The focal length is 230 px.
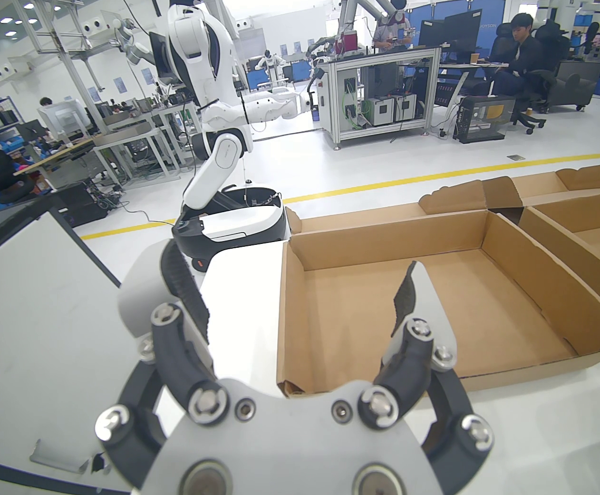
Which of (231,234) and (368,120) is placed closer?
(231,234)

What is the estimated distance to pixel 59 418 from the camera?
0.309 meters

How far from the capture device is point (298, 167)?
2.639 m

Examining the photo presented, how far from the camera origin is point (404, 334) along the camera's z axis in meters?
0.082

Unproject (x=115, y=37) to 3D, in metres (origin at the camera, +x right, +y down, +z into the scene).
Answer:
(-2.416, -2.770, 2.659)

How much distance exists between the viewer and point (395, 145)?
8.802 ft

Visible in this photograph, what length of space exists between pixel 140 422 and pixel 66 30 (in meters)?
5.578

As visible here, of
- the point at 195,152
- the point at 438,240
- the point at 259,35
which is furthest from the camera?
the point at 259,35

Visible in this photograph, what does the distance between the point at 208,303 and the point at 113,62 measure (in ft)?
19.392

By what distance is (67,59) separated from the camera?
2.703 m

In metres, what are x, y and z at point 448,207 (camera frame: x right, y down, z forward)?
(0.321, -0.087, 0.492)

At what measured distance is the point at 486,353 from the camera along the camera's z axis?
0.795ft

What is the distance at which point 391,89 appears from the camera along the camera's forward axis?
294.4 centimetres

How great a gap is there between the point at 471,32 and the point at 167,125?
374.2cm

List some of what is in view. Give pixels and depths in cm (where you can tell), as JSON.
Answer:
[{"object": "desk", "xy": [243, 283], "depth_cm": 39.6}, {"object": "blue wall panel", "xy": [492, 18]}, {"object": "monitors", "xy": [448, 34], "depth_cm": 234.5}]

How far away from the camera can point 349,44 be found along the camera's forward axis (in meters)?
2.552

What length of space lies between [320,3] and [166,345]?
19.242 ft

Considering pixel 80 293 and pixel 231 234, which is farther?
pixel 231 234
